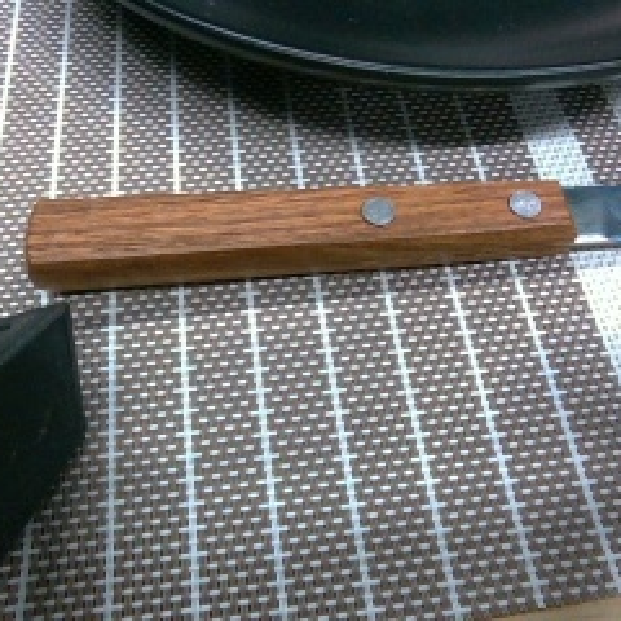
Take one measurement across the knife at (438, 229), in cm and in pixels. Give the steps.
True span ~ 1.4 cm
Endpoints: (436, 184), (440, 262)
Apparent span = sqrt((440 - 436)**2 + (262 - 184)**2) = 78 px
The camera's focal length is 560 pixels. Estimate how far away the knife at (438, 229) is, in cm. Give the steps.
Distance from the camera = focal length * true span / apparent span = 560 * 1.4 / 78 = 10.1 cm
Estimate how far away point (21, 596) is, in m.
0.085
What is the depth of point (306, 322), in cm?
10.5
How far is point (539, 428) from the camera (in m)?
0.097
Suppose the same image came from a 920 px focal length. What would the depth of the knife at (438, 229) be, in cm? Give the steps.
Distance from the camera = focal length * true span / apparent span = 920 * 1.4 / 78 = 16.5 cm
